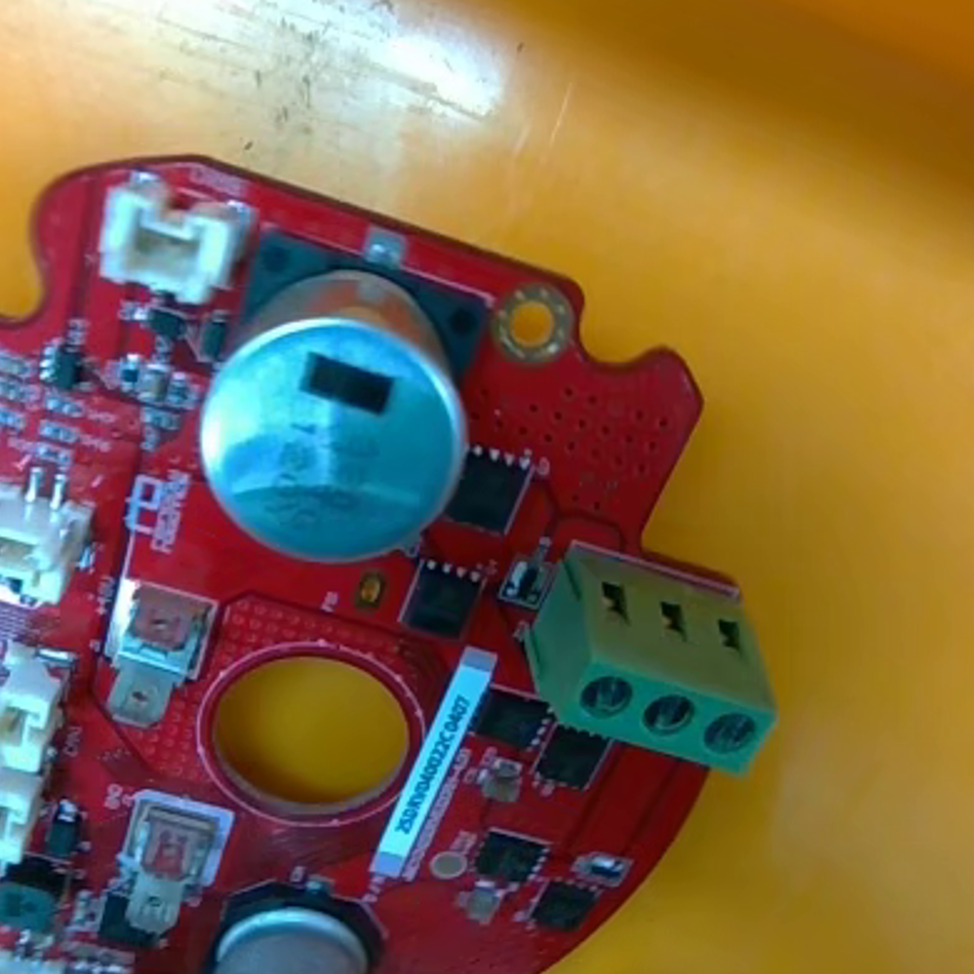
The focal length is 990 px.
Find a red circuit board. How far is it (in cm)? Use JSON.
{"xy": [255, 625], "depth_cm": 9.0}
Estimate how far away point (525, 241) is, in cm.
8.3
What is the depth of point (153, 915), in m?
0.103
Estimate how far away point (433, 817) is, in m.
0.097
